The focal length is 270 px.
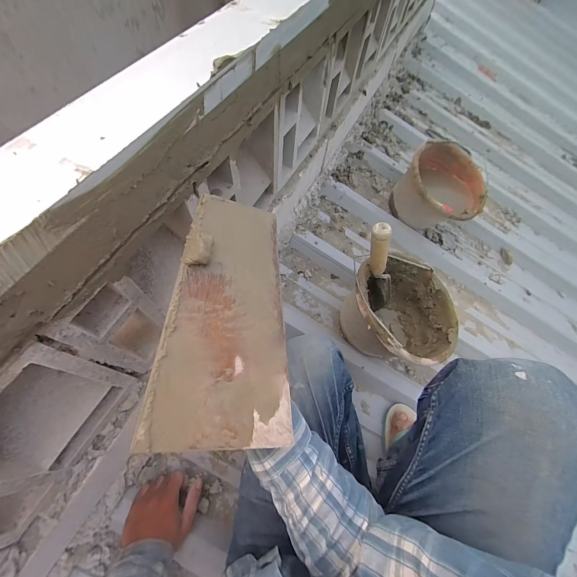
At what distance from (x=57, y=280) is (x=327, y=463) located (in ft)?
1.031

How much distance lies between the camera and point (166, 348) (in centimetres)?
21.2

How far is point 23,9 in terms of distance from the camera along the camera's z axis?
36.79 inches

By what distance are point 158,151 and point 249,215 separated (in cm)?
9.6

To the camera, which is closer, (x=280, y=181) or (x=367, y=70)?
(x=280, y=181)

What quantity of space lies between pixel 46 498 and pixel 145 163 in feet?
1.309

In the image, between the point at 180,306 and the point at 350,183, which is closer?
the point at 180,306

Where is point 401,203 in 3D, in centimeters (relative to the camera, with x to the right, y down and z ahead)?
(34.4, -25.9, 83.5)

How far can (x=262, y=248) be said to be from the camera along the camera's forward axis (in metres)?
0.276

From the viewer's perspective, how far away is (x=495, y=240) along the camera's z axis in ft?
3.100

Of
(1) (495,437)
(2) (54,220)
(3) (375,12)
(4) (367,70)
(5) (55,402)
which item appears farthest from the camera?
(4) (367,70)

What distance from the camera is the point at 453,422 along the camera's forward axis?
0.929 ft

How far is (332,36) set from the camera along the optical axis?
46.8 centimetres

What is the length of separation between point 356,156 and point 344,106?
0.657 ft

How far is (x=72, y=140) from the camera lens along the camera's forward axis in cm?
21.4

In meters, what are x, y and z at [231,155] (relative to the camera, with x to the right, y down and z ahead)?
(-0.074, -0.173, 0.356)

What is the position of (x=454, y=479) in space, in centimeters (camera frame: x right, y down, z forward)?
(16.8, 19.4, 27.7)

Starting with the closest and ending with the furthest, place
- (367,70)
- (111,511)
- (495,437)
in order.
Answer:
(495,437), (111,511), (367,70)

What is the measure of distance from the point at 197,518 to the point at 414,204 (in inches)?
34.86

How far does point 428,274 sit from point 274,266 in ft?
1.573

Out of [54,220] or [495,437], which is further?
[495,437]

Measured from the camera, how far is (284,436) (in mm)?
228

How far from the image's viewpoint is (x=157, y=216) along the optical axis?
280mm
